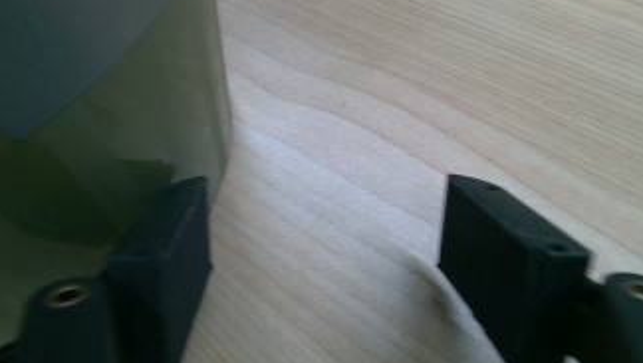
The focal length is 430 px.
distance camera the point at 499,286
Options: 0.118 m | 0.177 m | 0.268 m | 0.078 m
0.078 m
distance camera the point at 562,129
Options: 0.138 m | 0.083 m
0.138 m
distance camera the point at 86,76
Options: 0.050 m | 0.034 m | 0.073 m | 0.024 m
0.050 m
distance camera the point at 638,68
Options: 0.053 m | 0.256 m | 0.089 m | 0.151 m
0.151 m
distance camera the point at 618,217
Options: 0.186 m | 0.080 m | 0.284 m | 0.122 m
0.122 m
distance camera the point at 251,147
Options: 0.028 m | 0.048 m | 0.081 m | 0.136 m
0.136 m
